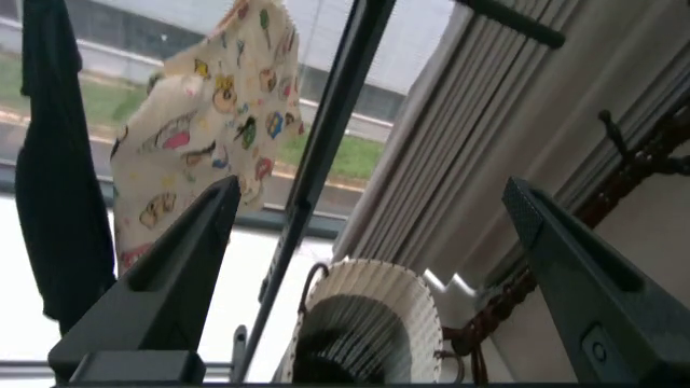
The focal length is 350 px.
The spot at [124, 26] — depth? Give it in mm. 1006
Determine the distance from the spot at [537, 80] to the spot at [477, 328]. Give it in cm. 83.4
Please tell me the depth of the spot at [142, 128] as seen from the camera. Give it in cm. 29.7
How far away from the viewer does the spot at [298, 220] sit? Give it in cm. 57.4
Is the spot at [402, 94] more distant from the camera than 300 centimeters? no
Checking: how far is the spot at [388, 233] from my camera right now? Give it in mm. 1299
